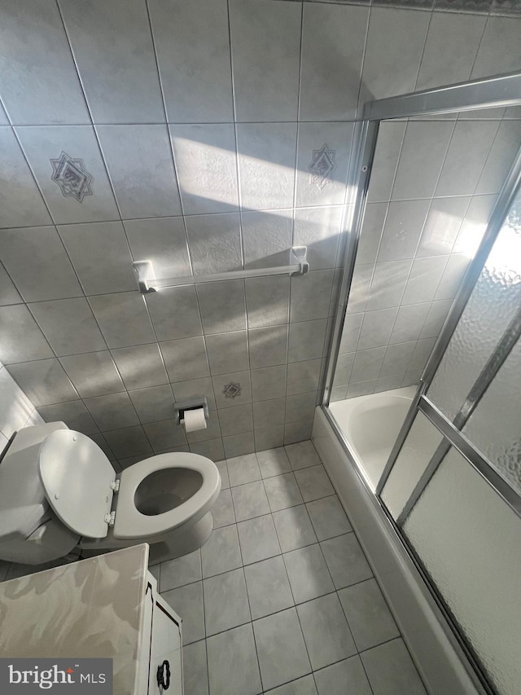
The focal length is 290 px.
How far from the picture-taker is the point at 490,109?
102 cm

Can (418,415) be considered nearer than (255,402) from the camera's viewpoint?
Yes

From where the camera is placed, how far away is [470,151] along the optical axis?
3.56 ft

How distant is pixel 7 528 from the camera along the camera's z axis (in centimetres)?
85

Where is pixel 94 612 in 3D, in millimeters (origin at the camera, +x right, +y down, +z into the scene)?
(-383, 609, 661)

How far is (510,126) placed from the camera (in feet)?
3.50

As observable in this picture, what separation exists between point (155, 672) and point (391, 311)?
5.28ft

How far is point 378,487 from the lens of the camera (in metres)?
1.29

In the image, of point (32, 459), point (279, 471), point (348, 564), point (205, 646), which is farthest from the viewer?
point (279, 471)

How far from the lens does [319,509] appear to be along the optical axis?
155 centimetres

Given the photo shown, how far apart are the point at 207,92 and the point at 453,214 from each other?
42.9 inches

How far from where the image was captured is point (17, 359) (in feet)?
3.53

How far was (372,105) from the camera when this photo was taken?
0.86 m

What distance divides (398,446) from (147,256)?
1163 mm

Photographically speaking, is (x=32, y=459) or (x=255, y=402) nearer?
(x=32, y=459)

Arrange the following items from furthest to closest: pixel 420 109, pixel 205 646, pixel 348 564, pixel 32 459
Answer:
pixel 348 564
pixel 205 646
pixel 32 459
pixel 420 109

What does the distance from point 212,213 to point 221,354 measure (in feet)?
1.96

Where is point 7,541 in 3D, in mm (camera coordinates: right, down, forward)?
(-765, 587, 869)

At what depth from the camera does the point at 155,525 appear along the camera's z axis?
1.13 m

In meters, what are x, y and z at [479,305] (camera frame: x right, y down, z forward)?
(0.58, -0.11, 0.76)

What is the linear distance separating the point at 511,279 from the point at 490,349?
0.59ft

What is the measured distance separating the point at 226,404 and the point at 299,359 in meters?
0.45

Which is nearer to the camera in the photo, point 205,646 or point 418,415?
point 418,415
